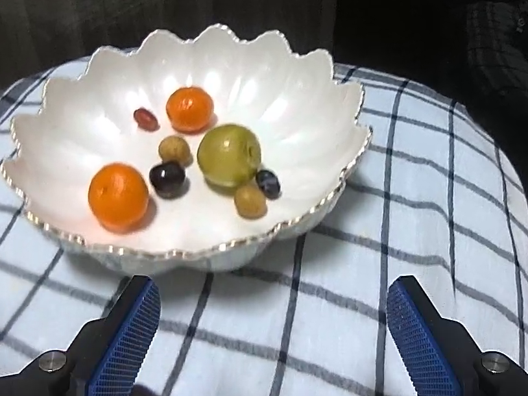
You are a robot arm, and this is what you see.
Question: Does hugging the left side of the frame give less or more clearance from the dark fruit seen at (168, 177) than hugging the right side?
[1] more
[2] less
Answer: 2

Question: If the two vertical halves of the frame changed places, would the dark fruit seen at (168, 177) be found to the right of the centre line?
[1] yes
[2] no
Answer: 1

